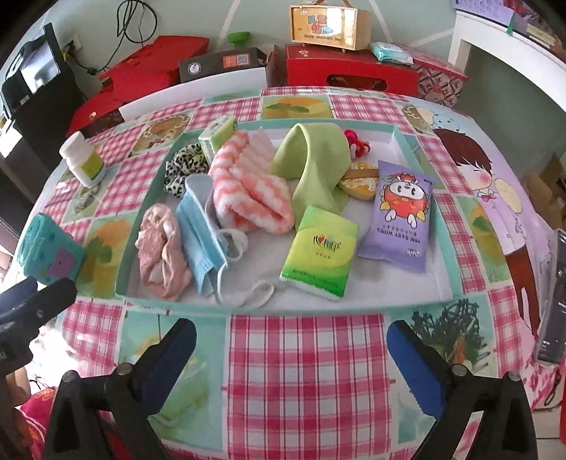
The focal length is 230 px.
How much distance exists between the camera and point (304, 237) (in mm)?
162

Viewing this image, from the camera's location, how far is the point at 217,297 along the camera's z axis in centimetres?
17.2

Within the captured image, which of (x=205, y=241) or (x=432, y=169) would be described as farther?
(x=432, y=169)

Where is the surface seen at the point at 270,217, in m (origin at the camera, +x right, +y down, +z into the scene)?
(-0.009, -0.010, 0.177)

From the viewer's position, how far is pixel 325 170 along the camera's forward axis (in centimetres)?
17.6

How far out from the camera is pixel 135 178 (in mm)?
279

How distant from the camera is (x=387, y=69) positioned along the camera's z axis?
1.305 feet

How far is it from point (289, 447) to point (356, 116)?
1.312 feet

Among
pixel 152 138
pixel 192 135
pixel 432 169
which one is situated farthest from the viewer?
pixel 152 138

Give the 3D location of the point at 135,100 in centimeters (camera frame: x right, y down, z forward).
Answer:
(-36.4, -33.2, 41.7)

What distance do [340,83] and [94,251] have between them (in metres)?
0.55

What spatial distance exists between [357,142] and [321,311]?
0.18 meters

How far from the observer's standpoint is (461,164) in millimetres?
243

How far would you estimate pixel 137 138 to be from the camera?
347mm

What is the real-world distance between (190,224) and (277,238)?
0.248 ft

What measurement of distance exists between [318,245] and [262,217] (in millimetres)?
48

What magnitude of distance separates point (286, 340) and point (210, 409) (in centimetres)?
8.0

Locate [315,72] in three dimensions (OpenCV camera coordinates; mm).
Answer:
(68, -353, 421)

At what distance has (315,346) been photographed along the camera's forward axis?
0.481ft

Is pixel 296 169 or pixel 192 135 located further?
pixel 192 135

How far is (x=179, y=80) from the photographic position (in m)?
0.41

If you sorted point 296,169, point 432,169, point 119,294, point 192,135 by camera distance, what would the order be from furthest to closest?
point 192,135 → point 432,169 → point 296,169 → point 119,294

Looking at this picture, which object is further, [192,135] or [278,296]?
[192,135]
